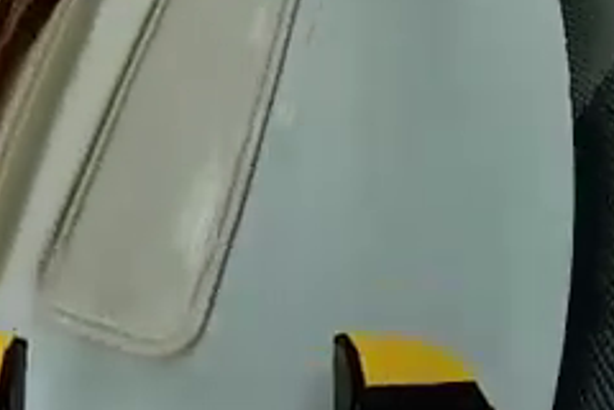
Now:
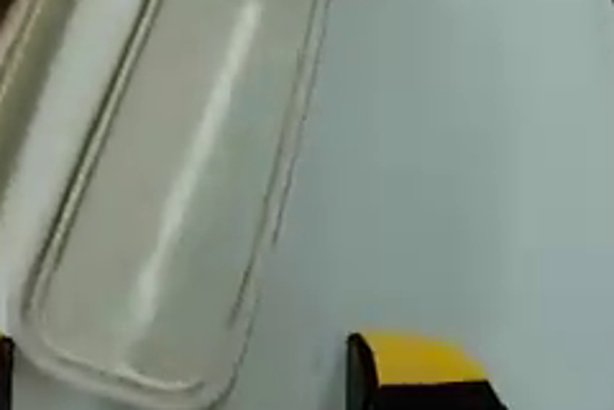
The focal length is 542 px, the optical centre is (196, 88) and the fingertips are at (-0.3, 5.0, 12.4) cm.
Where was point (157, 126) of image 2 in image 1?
[146, 138]
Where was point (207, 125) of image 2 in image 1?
[186, 138]
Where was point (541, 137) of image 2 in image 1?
[481, 141]
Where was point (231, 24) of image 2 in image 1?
[209, 54]
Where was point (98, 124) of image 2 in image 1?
[98, 138]
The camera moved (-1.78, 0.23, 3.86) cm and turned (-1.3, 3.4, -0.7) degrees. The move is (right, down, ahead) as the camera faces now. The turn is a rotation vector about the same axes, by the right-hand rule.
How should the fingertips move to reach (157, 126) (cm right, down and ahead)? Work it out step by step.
Same point in image 1: (146, 138)
Lens distortion: small
Without the rotation = (146, 138) rotated by (1.3, -3.4, 0.7) degrees = (113, 125)
Disparity in x = 113 - 157 = -44 px
Pixels from centre = 113 - 196 = -83 px
Depth = (focal length · move right - pixels from centre · move ahead) / disparity = (542 · (-1.78) - (-83) · 3.86) / (-44) = (-964.76 - (-320.38)) / (-44) = -644.38 / (-44) = 14.6 cm
Right of the camera = (x - centre x) · depth / focal length = (157 - 196) · 14.6 / 542 = -1.1 cm
Down from the camera = (y - centre y) · depth / focal length = (126 - 88) · 14.6 / 542 = 1.0 cm
From the fingertips = (right, down, depth) - fingertips = (-1.1, 1.0, 14.6) - (-0.3, 5.0, 12.4) = (-0.8, -4.0, 2.2) cm
Between the fingers? no
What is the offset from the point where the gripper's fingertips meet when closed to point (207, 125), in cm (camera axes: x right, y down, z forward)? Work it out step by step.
Same point in image 1: (186, 138)
Lens distortion: small
Without the rotation = (186, 138) rotated by (1.3, -3.4, 0.7) degrees = (153, 125)
Disparity in x = 153 - 207 = -54 px
Pixels from centre = 153 - 196 = -43 px
Depth = (focal length · move right - pixels from centre · move ahead) / disparity = (542 · (-1.78) - (-43) · 3.86) / (-54) = (-964.76 - (-165.98)) / (-54) = -798.78 / (-54) = 14.8 cm
Right of the camera = (x - centre x) · depth / focal length = (207 - 196) · 14.8 / 542 = 0.3 cm
Down from the camera = (y - centre y) · depth / focal length = (125 - 88) · 14.8 / 542 = 1.0 cm
From the fingertips = (right, down, depth) - fingertips = (0.3, 1.0, 14.8) - (-0.3, 5.0, 12.4) = (0.6, -4.0, 2.4) cm
Between the fingers? no
